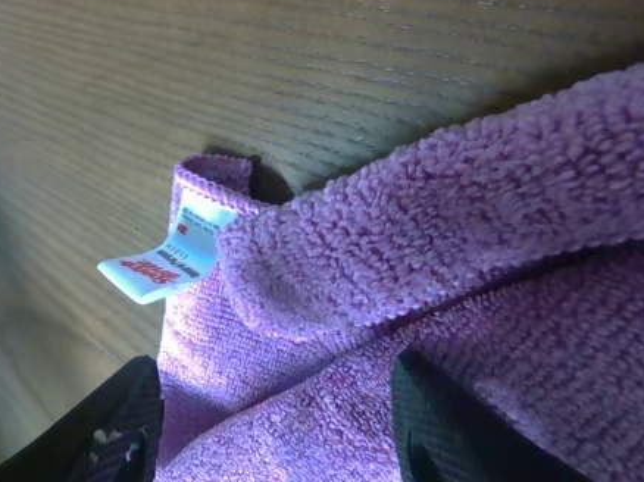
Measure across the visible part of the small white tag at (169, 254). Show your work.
True span ≈ 3.4 cm
Endpoints: (126, 293), (224, 207)
Apparent span = √((224 - 126)² + (293 - 207)²) = 130 px
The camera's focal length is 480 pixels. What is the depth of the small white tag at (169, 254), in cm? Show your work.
Depth = focal length × true span / apparent span = 480 × 3.4 / 130 = 12.6 cm
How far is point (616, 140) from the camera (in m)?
0.072
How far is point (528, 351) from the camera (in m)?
0.086
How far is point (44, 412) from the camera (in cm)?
25.1
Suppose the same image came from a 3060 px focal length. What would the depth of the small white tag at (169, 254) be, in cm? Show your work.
Depth = focal length × true span / apparent span = 3060 × 3.4 / 130 = 80.0 cm
